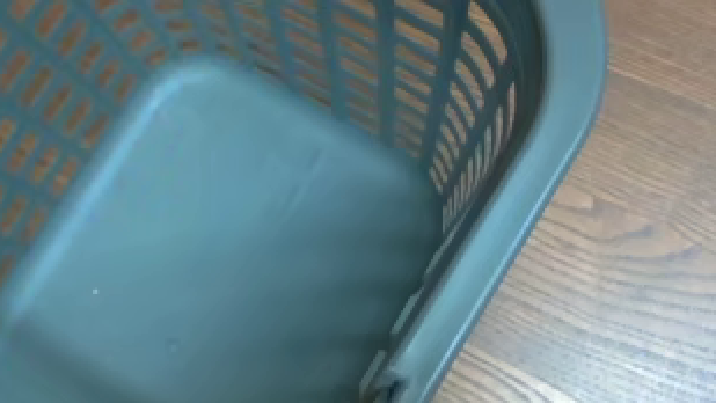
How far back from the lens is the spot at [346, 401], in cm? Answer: About 46.8cm from the camera.
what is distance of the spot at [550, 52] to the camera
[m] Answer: Maybe 0.232m.
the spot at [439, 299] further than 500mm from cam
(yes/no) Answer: no
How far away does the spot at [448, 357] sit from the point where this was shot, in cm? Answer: About 21.3cm.
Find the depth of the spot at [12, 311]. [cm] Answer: 49.7cm.
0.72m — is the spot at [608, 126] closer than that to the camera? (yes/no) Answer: yes
